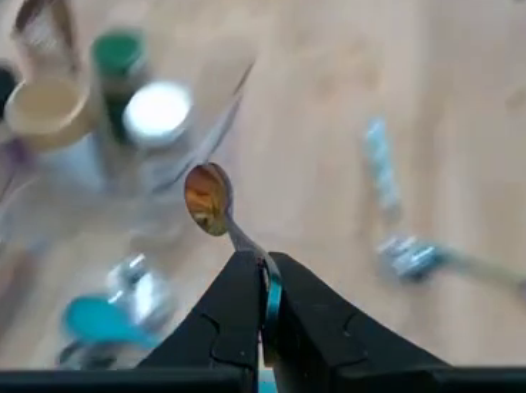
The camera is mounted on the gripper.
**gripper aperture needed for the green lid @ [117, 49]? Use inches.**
1.5 inches

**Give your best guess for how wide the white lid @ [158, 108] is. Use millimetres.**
46 millimetres

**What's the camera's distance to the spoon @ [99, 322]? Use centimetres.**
34.3 centimetres

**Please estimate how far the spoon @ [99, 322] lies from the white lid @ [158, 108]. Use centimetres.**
16.4 centimetres

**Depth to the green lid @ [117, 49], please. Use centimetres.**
36.5 centimetres

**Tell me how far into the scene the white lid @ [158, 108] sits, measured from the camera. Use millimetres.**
330 millimetres

